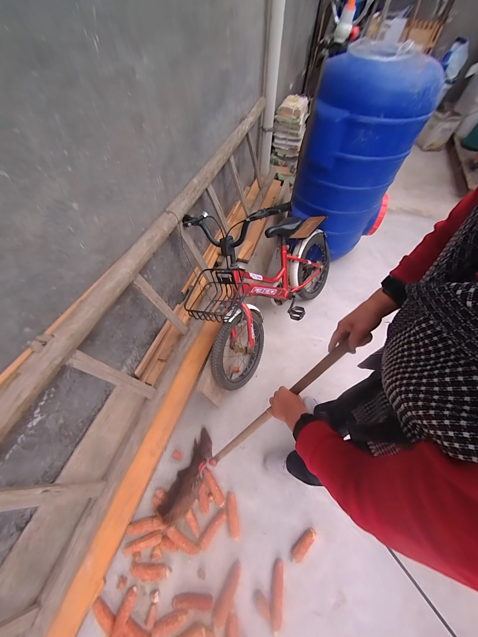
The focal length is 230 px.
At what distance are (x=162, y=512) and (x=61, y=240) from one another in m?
0.95

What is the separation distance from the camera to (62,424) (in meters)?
0.73

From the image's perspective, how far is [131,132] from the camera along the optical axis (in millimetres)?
641

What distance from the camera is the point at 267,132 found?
1740 mm

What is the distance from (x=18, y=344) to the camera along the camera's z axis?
53.1cm

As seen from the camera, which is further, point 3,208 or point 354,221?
point 354,221

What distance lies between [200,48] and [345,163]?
0.77 metres

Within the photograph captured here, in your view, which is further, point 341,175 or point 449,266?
point 341,175

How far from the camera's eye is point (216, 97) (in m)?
1.06

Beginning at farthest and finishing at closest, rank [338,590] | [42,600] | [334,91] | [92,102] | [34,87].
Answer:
[334,91], [338,590], [42,600], [92,102], [34,87]

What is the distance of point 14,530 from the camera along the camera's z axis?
0.67 m

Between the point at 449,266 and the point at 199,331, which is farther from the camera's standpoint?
the point at 199,331

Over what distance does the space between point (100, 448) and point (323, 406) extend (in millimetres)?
904

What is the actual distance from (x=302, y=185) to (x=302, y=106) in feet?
4.19

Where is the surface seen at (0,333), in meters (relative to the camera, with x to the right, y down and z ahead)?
(-0.510, 0.032, 0.490)

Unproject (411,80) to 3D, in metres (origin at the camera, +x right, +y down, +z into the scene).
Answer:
(0.699, -0.965, 0.924)

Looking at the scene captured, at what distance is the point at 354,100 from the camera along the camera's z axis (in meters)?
0.97

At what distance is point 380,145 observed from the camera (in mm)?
1049

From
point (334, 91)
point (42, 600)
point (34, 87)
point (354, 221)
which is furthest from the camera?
point (354, 221)

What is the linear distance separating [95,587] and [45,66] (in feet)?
4.37

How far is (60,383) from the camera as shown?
67.3cm

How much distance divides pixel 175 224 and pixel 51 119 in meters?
0.42

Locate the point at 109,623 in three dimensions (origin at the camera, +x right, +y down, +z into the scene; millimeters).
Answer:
(-427, 1005, 752)
